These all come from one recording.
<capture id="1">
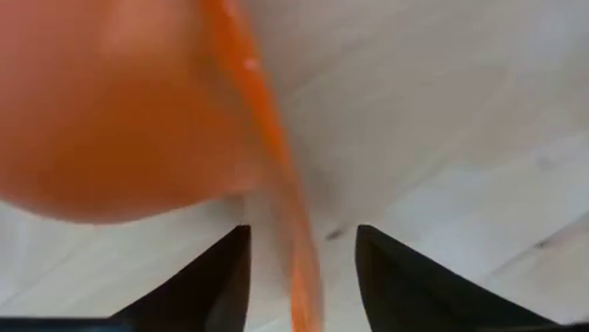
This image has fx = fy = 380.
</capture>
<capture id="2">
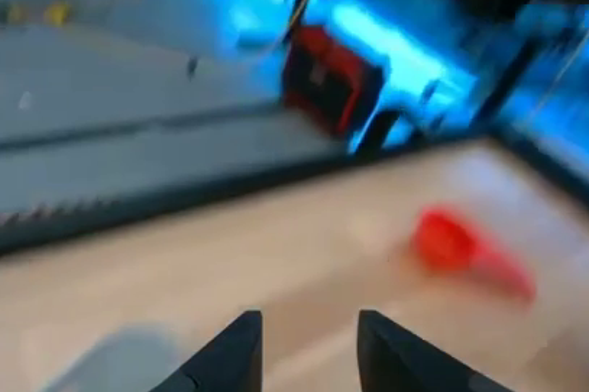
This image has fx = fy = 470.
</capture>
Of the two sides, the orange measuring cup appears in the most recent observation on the right.
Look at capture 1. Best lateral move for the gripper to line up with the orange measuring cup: left.
